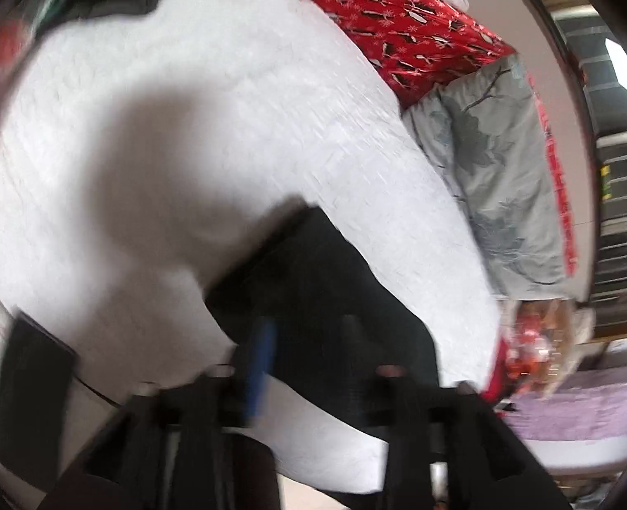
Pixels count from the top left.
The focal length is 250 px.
Prompt: Are the camera and the spot at 207,204 less than 37 cm apart? True or false?
Response: true

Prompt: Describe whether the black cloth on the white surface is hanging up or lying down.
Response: The black cloth is lying down on the white surface.

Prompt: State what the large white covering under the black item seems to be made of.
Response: Soft fabric.

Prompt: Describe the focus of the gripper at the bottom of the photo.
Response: Blurry and out of focus.

Prompt: how far away is the spot at 497,124 from the camera in this shot
Answer in a sentence.
Response: I'd say 32 cm.

